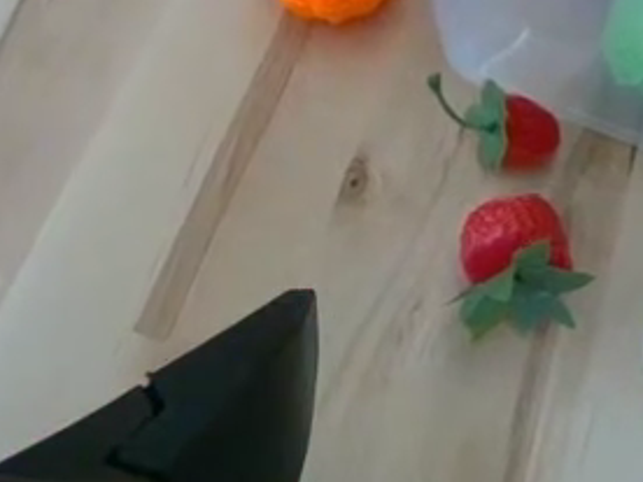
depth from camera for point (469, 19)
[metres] 0.216 m.
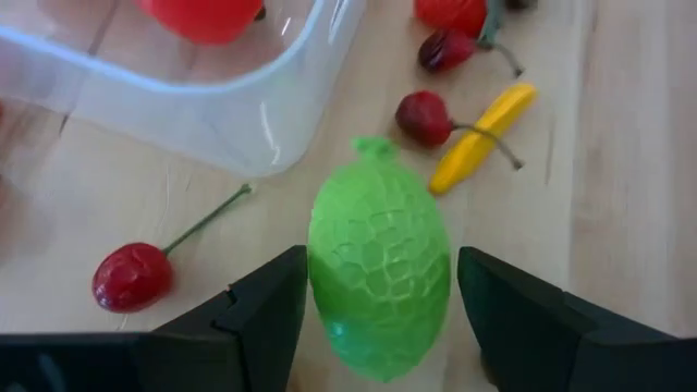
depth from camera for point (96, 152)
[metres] 0.145 m.
